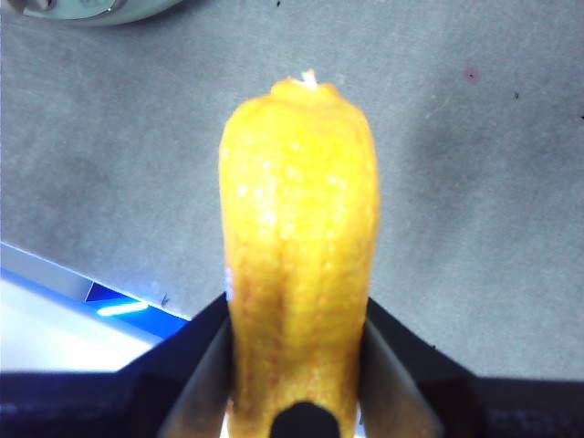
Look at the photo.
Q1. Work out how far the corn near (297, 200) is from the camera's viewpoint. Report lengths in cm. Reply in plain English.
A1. Estimated at 8.7 cm.

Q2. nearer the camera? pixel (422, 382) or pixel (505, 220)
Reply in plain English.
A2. The nearer one is pixel (422, 382).

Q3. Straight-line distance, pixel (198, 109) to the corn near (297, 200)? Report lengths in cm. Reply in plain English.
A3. That's roughly 26.5 cm.

